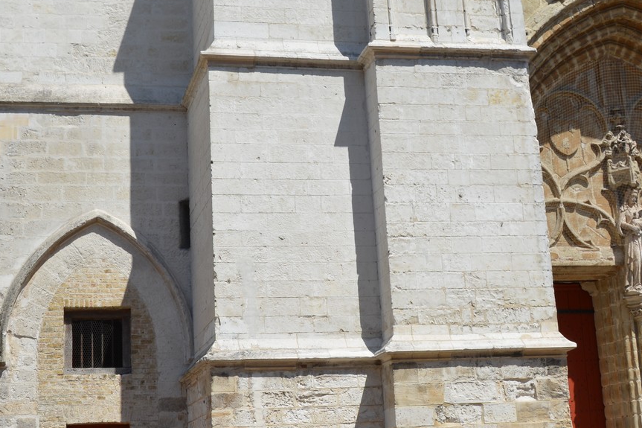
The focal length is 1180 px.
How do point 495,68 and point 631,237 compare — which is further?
point 631,237

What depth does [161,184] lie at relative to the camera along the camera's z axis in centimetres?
1085

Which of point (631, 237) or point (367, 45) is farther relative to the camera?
point (631, 237)

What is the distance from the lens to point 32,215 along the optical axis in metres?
10.5

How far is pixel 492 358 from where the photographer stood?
9402mm

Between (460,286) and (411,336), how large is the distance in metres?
0.60

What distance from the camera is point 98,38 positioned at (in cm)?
1114

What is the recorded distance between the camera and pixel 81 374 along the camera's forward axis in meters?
10.4

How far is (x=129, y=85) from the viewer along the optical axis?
1105 cm

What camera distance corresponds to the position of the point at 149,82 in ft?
36.4

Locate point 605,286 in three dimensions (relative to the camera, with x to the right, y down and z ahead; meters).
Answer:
(3.00, 0.76, 12.60)

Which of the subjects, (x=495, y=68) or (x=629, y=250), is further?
(x=629, y=250)

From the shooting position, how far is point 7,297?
10190mm

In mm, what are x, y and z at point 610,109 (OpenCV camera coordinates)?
(3138, -1142, 12856)

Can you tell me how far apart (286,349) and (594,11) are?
5.56 meters

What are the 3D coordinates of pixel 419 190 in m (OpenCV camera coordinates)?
(0.81, -0.19, 9.66)

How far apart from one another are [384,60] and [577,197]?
11.7 feet

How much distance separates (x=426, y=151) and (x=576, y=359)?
12.8ft

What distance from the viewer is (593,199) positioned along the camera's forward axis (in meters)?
12.5

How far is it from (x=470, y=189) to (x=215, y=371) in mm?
2563

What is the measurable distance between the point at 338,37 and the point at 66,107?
261 cm
